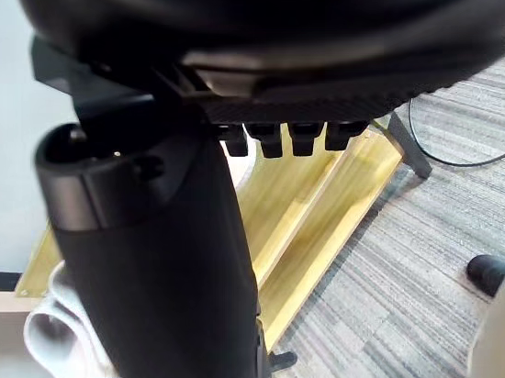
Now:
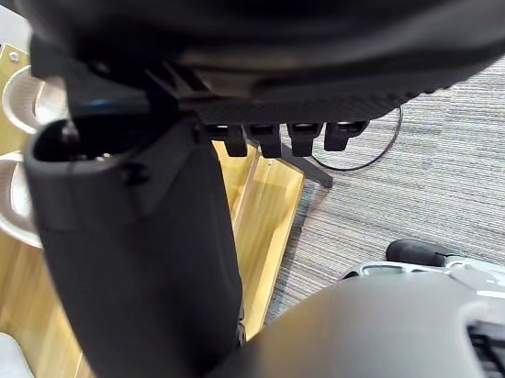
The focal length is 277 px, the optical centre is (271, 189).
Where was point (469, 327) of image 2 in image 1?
out of view
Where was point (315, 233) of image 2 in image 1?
[391, 221]
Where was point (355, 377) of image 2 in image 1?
out of view
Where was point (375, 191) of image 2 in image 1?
[479, 195]
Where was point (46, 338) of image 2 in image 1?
hidden
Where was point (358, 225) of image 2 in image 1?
[444, 226]
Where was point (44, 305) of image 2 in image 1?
hidden
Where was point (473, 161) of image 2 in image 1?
out of view
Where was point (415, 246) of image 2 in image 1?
[504, 266]
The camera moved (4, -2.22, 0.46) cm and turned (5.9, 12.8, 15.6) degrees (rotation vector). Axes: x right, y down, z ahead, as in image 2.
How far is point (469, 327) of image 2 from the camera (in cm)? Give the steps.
Match in image 1: out of view, so can't triangulate
Depth ~ 8.5 cm
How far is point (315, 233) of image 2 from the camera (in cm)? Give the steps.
Match in image 1: (391, 221)
Lens distortion: small
With the camera's turn undone = (391, 221) rotated by (-5.9, -12.8, -15.6) degrees = (332, 223)
Parallax in x = 332 - 315 = 17 px
Pixels from centre = 332 - 271 = 61 px
Depth = (focal length * move right - pixels from centre * move ahead) / parallax = (277 * 4 - 61 * 0.46) / 17 = (1108 - 28.06) / 17 = 1079.94 / 17 = 63.5 cm
